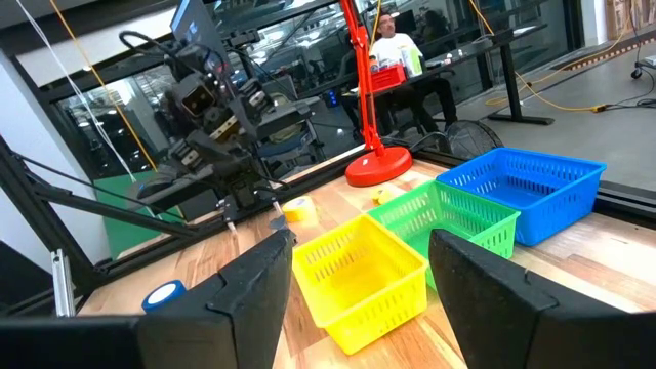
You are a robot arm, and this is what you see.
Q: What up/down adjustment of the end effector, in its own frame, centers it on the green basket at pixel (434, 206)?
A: Down by 13.3 centimetres.
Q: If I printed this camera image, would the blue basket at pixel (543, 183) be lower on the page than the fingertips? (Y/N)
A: N.
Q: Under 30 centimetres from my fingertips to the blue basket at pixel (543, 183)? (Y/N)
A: N.
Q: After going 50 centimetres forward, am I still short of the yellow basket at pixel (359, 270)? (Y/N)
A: N.
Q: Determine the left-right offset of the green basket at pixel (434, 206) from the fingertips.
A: Right by 12.8 centimetres.
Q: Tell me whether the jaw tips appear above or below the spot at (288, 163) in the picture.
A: Below.
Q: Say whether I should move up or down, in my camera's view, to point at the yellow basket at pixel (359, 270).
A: Down.
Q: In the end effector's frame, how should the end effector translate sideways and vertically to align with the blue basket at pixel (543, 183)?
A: Right by 25.1 centimetres, down by 8.8 centimetres.
